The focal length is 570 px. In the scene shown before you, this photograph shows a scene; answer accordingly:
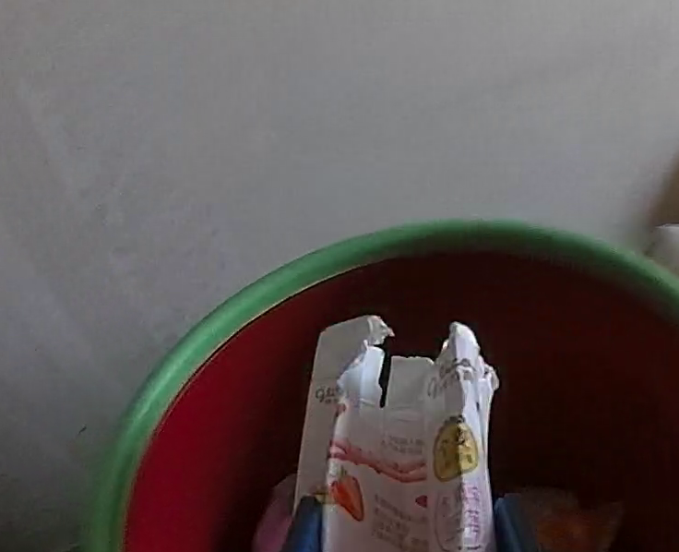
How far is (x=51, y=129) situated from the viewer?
0.271 metres

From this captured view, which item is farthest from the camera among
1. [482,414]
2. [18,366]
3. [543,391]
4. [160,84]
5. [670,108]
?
[670,108]

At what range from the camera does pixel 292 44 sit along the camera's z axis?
11.91 inches

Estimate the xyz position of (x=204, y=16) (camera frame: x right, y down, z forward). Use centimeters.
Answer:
(-7.2, -13.6, 26.9)

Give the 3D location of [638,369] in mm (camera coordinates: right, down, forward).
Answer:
(124, 36, 211)

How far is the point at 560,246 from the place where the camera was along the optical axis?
0.215 metres

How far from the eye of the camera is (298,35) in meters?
0.299

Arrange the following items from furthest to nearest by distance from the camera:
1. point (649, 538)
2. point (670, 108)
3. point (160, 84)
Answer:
1. point (670, 108)
2. point (160, 84)
3. point (649, 538)

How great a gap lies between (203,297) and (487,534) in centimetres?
33.4

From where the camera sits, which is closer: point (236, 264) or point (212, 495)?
point (212, 495)

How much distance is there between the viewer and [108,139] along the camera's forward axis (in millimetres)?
292

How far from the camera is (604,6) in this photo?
0.360 m

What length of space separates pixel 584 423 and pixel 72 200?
0.992ft

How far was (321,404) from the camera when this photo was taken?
5.23 inches

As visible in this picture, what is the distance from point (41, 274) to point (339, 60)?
0.222 meters

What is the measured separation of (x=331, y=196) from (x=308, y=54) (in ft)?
0.360

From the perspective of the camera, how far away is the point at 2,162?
267 millimetres

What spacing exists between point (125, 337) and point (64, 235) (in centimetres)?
10.3

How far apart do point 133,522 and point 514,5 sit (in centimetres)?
35.9

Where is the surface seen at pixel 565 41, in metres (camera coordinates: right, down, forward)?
(0.158, -0.180, 0.372)

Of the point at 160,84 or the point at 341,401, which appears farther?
the point at 160,84

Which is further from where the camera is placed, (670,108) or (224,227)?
(670,108)

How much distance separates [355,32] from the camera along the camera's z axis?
31.2 cm
